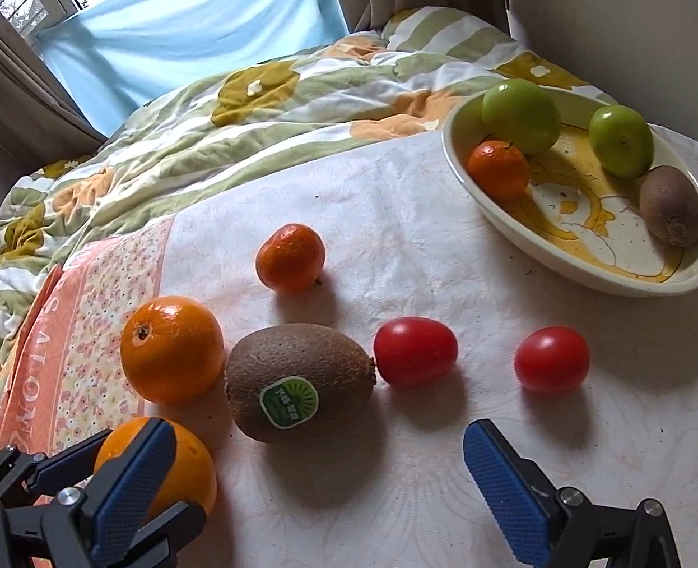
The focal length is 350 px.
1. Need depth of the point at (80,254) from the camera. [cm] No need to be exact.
32cm.
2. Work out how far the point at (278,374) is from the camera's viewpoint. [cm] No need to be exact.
12cm.
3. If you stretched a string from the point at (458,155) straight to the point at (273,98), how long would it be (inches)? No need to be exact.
26in.
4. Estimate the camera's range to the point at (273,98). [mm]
701mm.
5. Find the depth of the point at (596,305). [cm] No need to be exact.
15cm.
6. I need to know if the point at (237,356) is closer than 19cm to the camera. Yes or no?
Yes.
